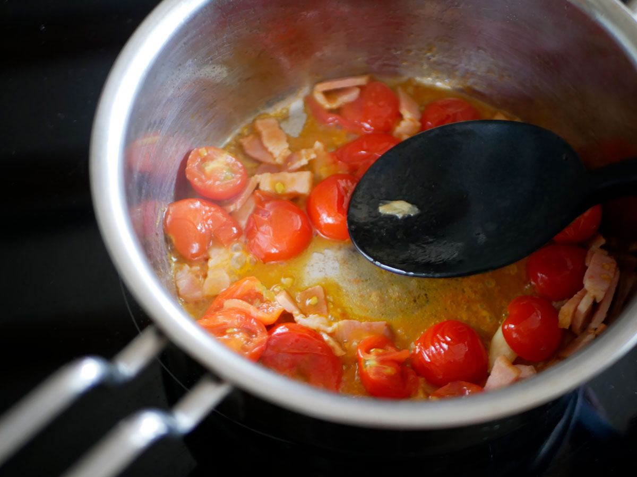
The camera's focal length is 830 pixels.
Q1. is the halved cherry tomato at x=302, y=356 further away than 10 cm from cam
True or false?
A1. true

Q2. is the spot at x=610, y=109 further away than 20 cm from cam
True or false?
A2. true

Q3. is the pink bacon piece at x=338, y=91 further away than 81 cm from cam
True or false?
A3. false

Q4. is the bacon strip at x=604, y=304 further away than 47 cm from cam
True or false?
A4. false

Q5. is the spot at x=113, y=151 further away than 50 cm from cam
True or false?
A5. false

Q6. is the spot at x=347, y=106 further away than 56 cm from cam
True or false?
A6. false

